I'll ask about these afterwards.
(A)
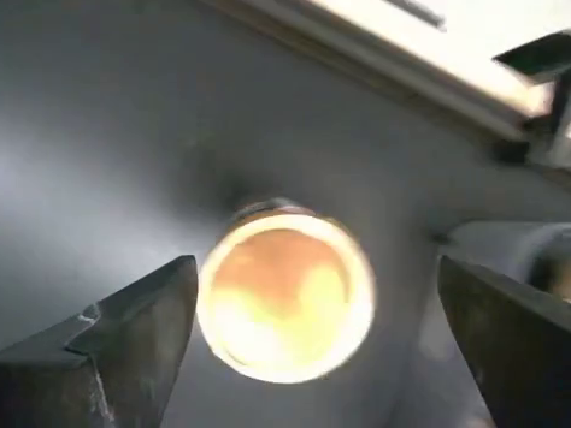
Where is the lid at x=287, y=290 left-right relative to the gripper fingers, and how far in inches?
Left: 0.5 in
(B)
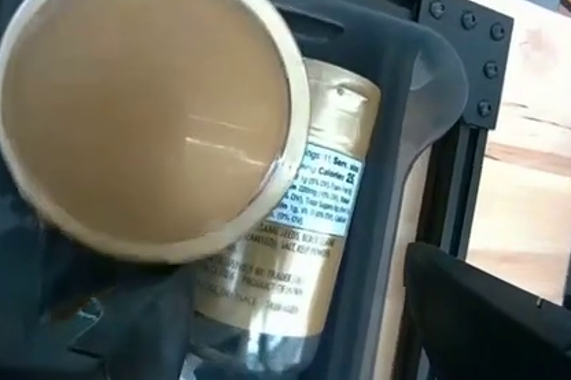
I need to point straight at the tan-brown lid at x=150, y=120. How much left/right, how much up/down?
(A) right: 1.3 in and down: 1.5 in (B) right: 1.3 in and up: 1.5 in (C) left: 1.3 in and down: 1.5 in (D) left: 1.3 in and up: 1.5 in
D
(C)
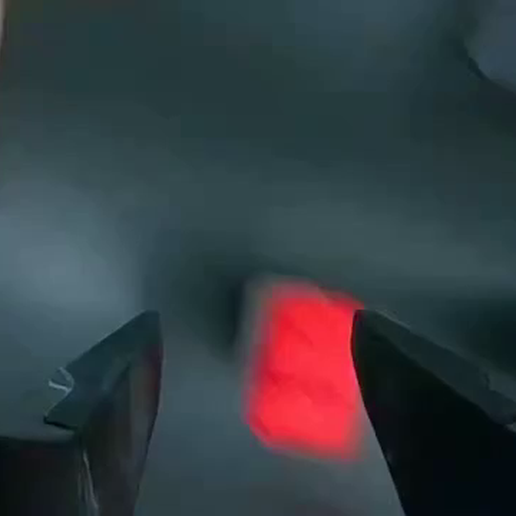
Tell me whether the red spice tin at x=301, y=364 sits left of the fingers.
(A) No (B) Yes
A
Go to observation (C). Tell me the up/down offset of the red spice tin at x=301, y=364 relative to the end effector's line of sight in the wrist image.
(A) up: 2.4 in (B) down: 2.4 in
B
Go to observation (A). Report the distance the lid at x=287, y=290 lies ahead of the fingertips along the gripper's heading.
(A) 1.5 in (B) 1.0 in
B
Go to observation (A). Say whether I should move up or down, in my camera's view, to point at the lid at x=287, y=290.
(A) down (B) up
A
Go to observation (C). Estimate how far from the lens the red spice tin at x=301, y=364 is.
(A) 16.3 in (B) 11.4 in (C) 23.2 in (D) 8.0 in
D
